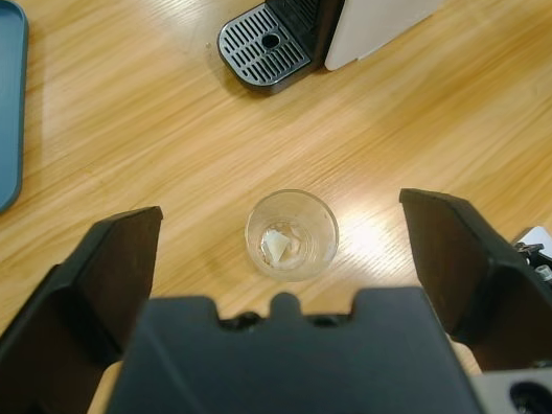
From the camera's point of view, how much farther is point column 373, row 73 than point column 536, row 361 in cm? Return JSON.
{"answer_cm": 31.0}
Give me the depth of the long wooden table at column 479, row 116. In cm, please. Return JSON.
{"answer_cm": 37.4}
How far is point column 351, row 180 from where the picture was taken in cm? Return JSON.
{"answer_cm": 34.0}
Quick one: depth of point column 490, row 131 in cm? Return JSON.
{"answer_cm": 37.1}
how far apart point column 288, row 254 and the long wooden table at column 479, row 116
In cm, please. Return JSON.
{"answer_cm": 28.2}
At what distance from the camera does point column 288, row 254 appear in cm? Return JSON.
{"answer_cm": 31.4}
Which is closest to the camera between point column 262, row 129 and point column 143, row 221? Return JSON.
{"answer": "point column 143, row 221"}
Estimate the real-world distance between point column 262, row 129 and point column 536, row 361. In cm, please. Return JSON.
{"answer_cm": 31.2}
